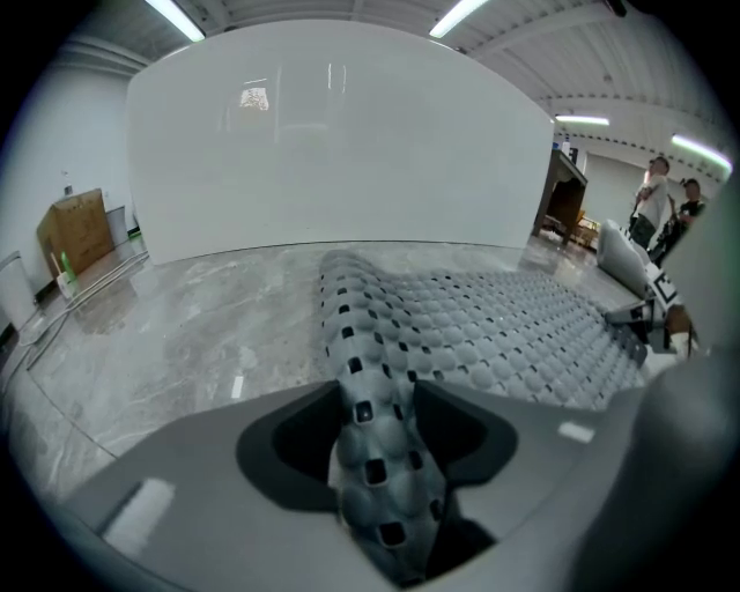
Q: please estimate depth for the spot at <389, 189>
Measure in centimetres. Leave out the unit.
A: 37.7
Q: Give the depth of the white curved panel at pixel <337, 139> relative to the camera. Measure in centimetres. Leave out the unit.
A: 28.9
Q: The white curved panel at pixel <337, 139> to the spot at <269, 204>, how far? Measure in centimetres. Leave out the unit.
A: 20.1
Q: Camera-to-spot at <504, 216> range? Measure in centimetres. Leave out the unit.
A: 49.1
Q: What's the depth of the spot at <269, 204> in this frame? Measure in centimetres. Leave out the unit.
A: 32.8
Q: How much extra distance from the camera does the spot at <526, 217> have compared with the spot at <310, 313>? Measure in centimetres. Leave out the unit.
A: 32.3
